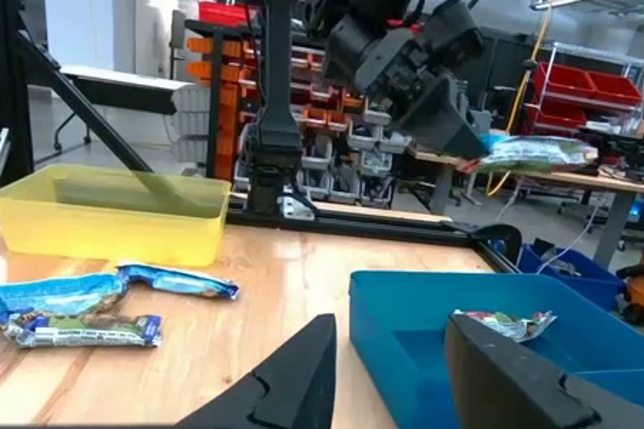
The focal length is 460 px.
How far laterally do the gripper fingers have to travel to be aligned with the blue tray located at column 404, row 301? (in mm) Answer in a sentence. The left/right displacement of the blue tray located at column 404, row 301 relative to the tool tip is 48 mm right.
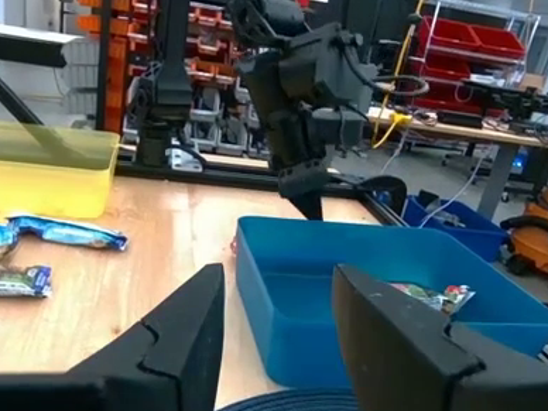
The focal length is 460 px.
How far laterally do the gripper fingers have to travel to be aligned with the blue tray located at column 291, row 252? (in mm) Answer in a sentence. The left/right displacement of the blue tray located at column 291, row 252 relative to the tool tip is 50 mm right.
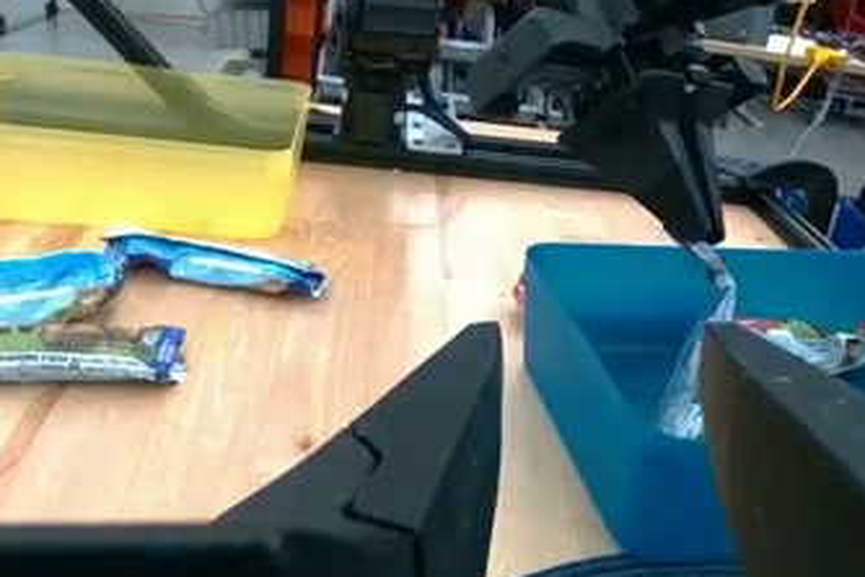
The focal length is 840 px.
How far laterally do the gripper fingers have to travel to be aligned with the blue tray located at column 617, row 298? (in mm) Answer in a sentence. The left/right displacement of the blue tray located at column 617, row 298 relative to the tool tip is 44 mm right.
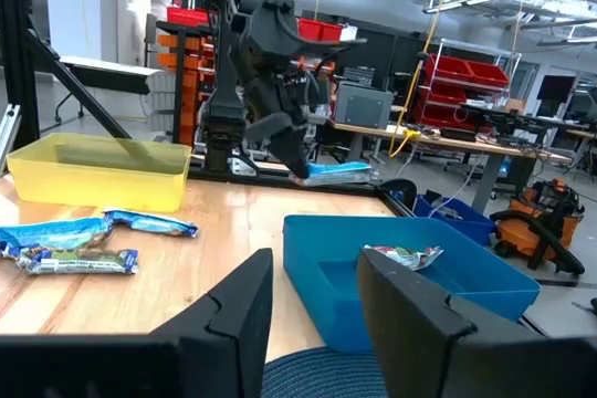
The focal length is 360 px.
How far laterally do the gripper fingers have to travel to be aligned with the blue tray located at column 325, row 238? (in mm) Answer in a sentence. The left/right displacement of the blue tray located at column 325, row 238 relative to the tool tip is 48 mm right.
